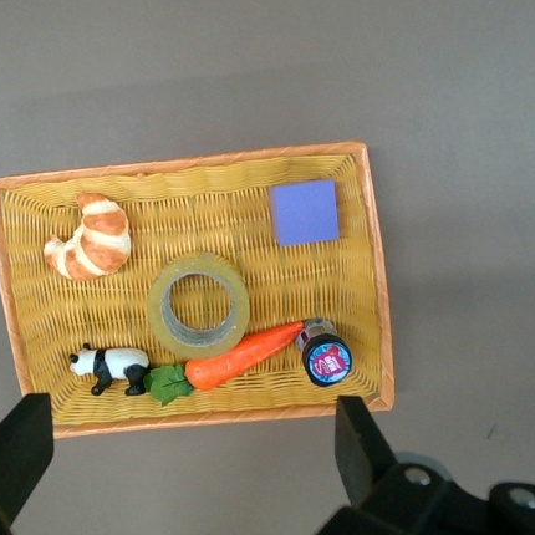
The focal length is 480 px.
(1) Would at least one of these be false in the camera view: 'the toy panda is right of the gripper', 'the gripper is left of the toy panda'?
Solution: yes
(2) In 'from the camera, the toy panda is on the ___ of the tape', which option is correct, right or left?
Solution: left
